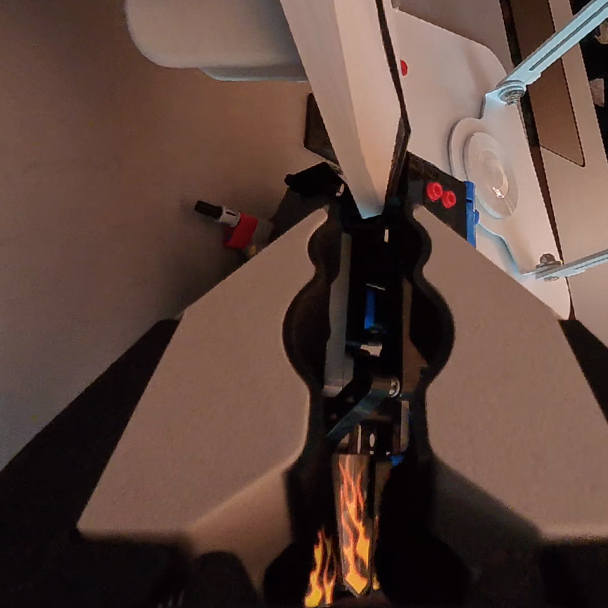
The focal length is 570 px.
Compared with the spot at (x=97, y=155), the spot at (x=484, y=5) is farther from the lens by 23.4 cm.
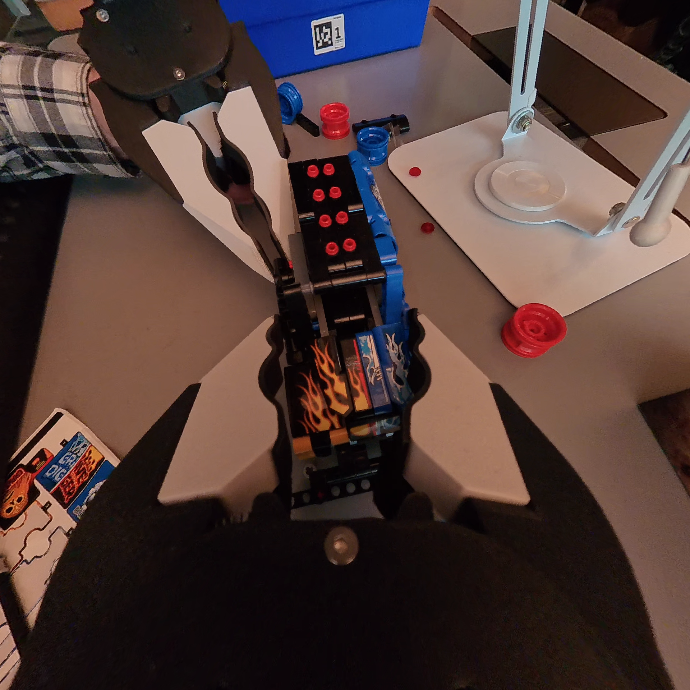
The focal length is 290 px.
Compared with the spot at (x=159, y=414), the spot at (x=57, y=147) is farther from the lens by 4.8 cm.
